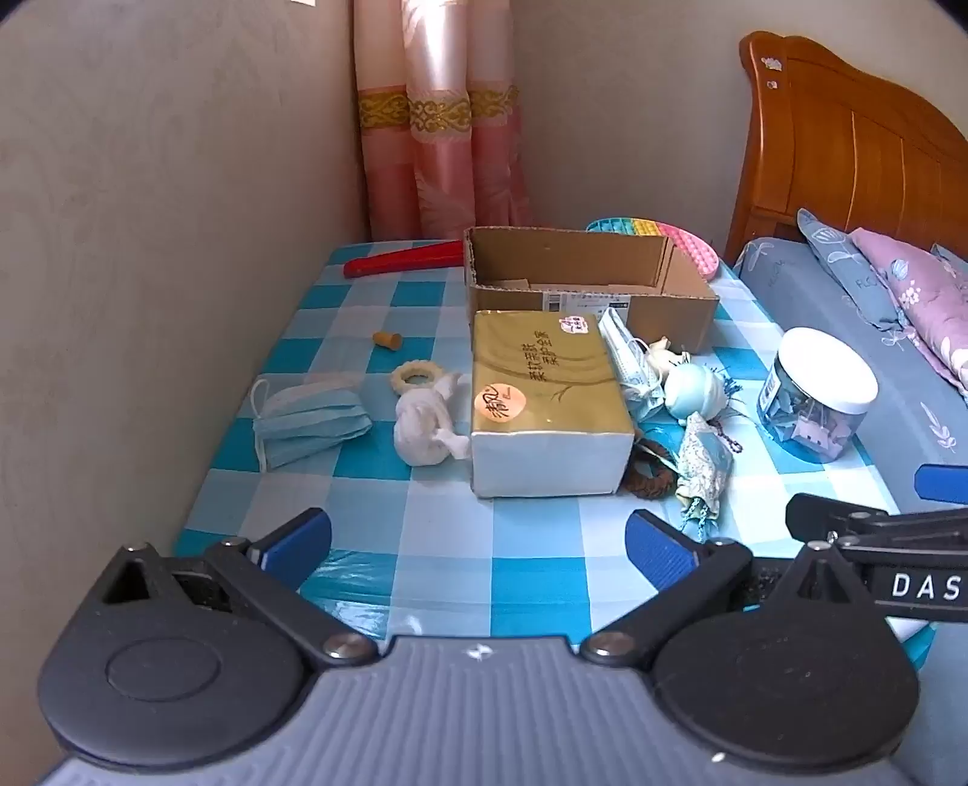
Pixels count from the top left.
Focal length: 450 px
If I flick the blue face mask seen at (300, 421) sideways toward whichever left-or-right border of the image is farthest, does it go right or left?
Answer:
right
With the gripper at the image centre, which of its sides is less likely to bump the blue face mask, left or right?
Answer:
right
